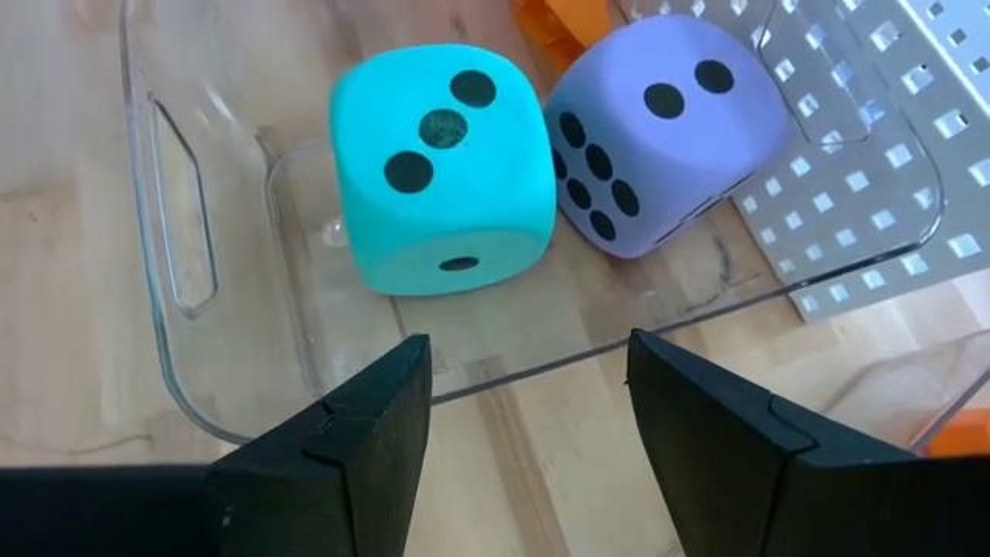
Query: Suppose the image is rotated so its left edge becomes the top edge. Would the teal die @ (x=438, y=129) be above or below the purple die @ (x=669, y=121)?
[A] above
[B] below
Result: A
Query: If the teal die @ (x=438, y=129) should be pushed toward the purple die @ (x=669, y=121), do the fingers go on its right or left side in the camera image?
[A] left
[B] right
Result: A
